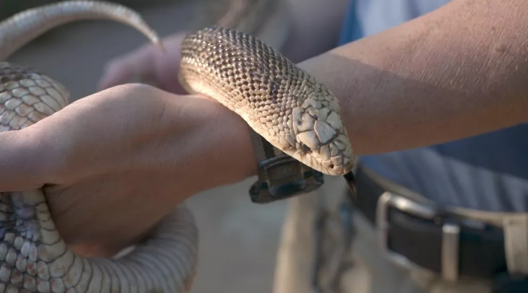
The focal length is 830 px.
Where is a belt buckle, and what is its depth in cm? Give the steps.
Location: (425, 214)
Opposite edges: (378, 203), (458, 263)
Apparent size = √((458 − 378)² + (263 − 203)²) = 100 px
True size ≈ 6.5 cm
Distance from the camera = focal length × true size ÷ apparent size = 830 × 6.5 ÷ 100 = 54.0 cm
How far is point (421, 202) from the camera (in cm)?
54.0
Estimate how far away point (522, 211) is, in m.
0.52
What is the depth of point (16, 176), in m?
0.42
